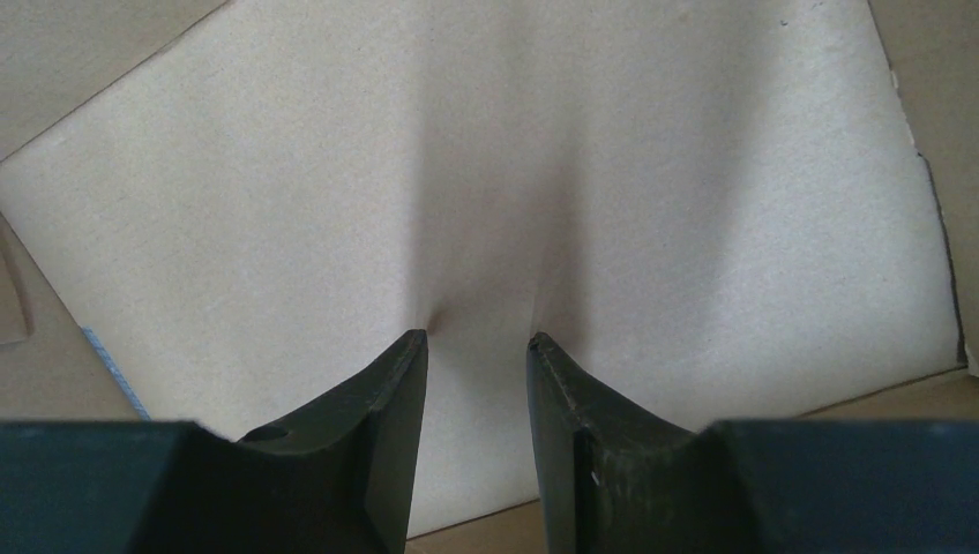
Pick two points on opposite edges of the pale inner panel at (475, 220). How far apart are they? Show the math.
True span: about 25.1 cm
Edge pixels: (98, 340), (894, 88)
Span in the image = sqrt((894 - 98)^2 + (340 - 88)^2) = 835 px
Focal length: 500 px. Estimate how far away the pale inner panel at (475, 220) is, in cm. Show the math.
Depth = focal length * true span / span in the image = 500 * 25.1 / 835 = 15.0 cm
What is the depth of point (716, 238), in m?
0.135
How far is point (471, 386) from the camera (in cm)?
15.7
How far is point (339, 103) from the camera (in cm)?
14.0
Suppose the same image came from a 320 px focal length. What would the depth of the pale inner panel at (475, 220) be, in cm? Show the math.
Depth = focal length * true span / span in the image = 320 * 25.1 / 835 = 9.6 cm
